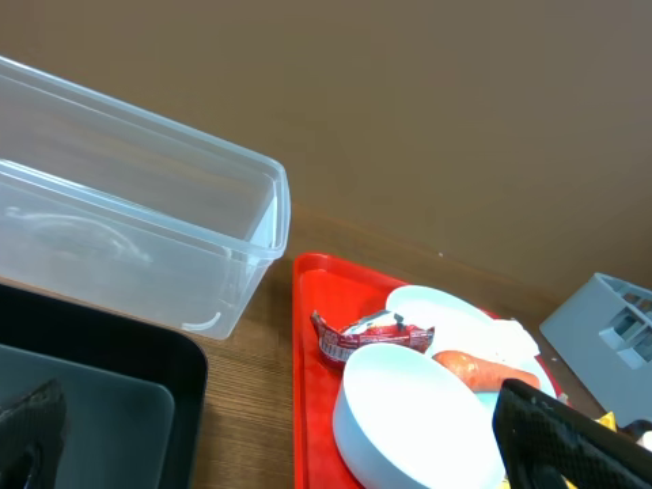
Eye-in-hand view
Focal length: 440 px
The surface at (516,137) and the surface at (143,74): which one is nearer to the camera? surface at (143,74)
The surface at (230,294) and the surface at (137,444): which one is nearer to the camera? surface at (137,444)
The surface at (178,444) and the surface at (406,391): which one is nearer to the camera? surface at (178,444)
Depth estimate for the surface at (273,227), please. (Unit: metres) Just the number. 0.349
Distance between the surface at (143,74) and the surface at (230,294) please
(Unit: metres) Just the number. 0.360
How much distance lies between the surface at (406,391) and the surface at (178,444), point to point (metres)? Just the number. 0.172
